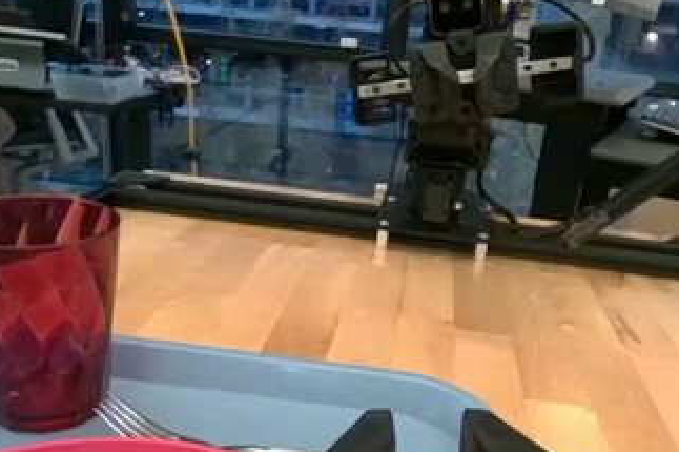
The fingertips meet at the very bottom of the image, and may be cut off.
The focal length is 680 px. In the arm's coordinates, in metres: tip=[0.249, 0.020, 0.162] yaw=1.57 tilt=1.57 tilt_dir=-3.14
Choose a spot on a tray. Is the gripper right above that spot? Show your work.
Tray: at (232, 398)
Going straight down, the gripper lands: below the image
Gap right in the image ≈ -0.075 m
Gap up in the image ≈ 0.282 m
Image right, in the arm's axes = (cos(yaw), sin(yaw)) = (cos(1.57), sin(1.57)) = (0.001, 1.000)
Image up, in the arm's axes = (-sin(yaw), cos(yaw)) = (-1.000, 0.001)
Move = gap right * image right + gap up * image up = -0.075 * (0.001, 1.000) + 0.282 * (-1.000, 0.001) = (-0.282, -0.075) m
Goal = tip + move = (0.249, 0.020) + (-0.282, -0.075) = (-0.033, -0.055) m
Distance to move = sqrt((-0.282)^2 + (-0.075)^2) = 0.292 m
Lined up (within 0.02 m)? 0.292 >= 0.02, so no
